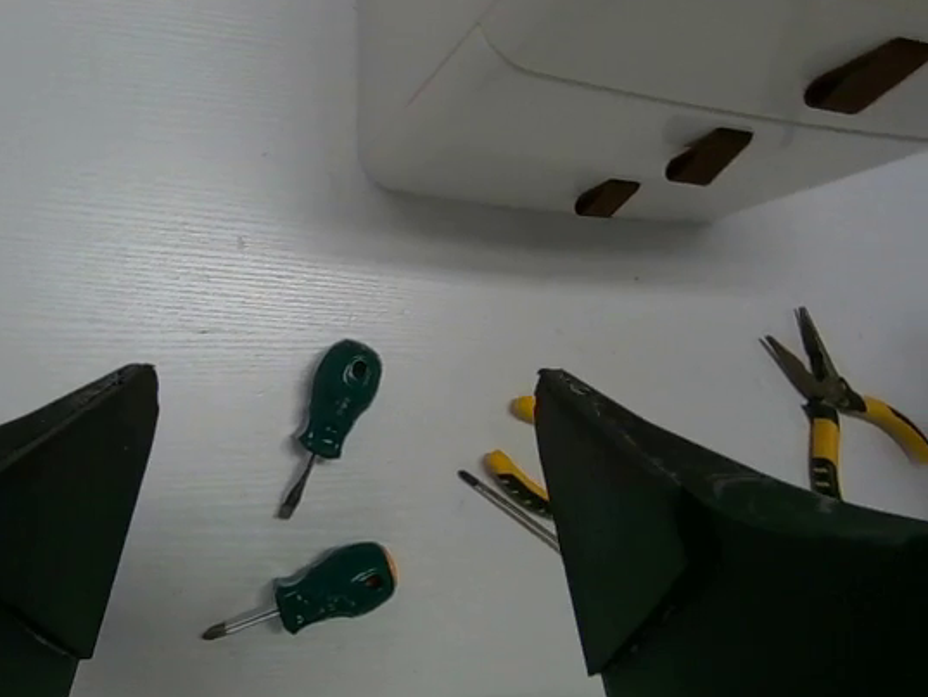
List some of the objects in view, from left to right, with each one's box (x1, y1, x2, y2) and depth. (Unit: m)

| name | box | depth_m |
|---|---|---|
| green screwdriver | [202, 541, 397, 640] | 0.333 |
| green screwdriver | [278, 339, 382, 519] | 0.346 |

